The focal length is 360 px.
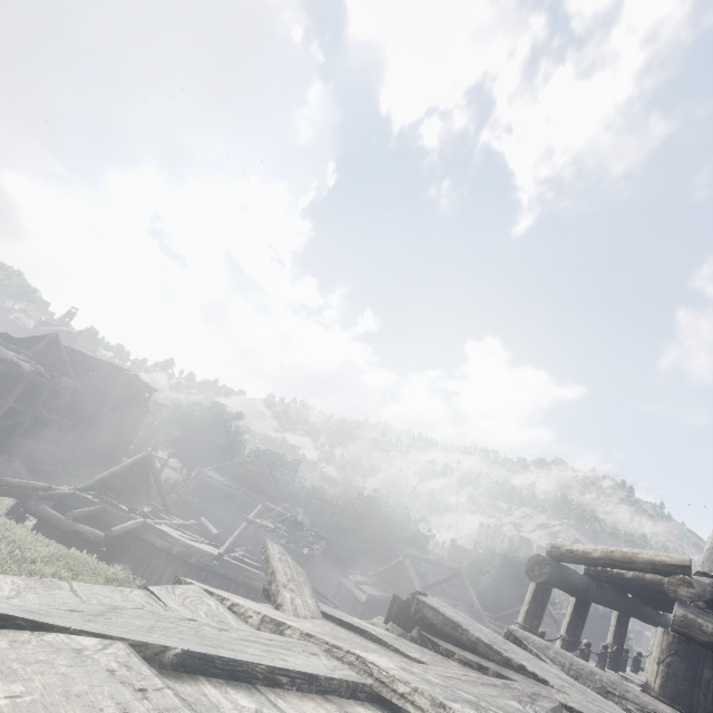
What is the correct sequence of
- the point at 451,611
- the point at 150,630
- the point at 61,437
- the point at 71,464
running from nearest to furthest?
the point at 150,630 → the point at 451,611 → the point at 61,437 → the point at 71,464

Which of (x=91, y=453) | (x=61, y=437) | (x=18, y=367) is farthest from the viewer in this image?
(x=91, y=453)

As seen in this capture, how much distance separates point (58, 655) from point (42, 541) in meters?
14.9

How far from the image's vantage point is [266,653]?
172cm

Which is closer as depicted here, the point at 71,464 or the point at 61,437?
the point at 61,437

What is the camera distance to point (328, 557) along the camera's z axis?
43.6m

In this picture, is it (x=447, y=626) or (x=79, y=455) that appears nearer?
(x=447, y=626)

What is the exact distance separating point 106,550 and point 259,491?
20.4m

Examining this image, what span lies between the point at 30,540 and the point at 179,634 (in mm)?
13595

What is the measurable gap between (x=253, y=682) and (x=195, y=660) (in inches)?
10.7

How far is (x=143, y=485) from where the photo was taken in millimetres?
26547

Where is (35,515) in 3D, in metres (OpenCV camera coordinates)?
(-15.54, 7.67, 17.23)

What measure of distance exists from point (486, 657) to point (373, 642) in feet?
3.14

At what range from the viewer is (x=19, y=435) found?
88.2 ft

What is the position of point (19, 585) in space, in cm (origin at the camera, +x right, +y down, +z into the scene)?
(-196, 133, 208)

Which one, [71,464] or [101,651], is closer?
[101,651]

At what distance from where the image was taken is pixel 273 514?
23.8 meters

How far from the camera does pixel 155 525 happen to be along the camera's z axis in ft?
64.3

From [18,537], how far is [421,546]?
3641 centimetres

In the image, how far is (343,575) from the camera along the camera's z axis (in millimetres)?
27906

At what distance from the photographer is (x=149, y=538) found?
18.9 m

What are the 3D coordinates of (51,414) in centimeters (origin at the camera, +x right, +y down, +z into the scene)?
(-2487, 477, 2909)

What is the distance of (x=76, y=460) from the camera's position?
34.5 metres
